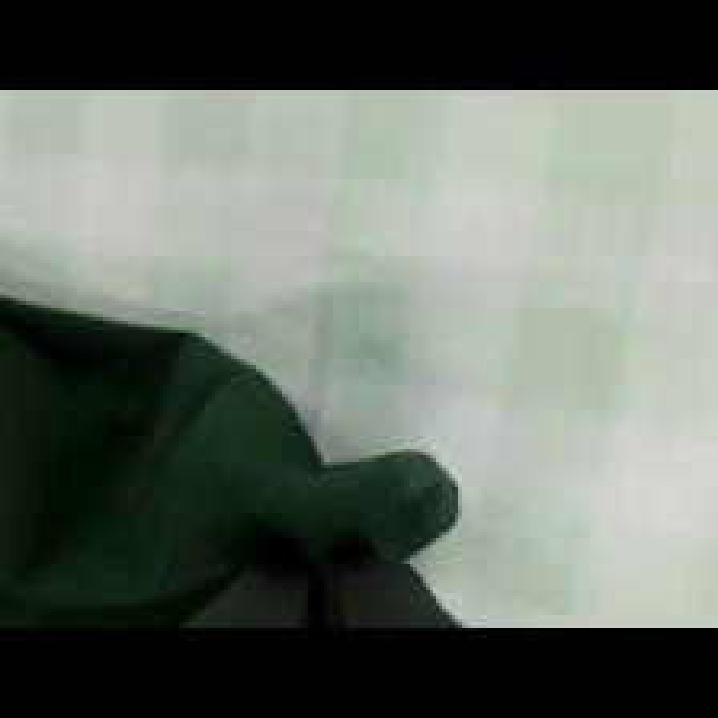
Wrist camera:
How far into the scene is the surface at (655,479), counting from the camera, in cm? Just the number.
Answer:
25.8
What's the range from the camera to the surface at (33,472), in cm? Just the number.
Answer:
30.9
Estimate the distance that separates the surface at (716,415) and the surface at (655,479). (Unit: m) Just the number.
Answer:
0.029
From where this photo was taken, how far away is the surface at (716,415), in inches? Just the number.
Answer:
9.8
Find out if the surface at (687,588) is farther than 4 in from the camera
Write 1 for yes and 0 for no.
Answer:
1
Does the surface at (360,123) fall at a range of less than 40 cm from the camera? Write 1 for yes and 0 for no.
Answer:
1
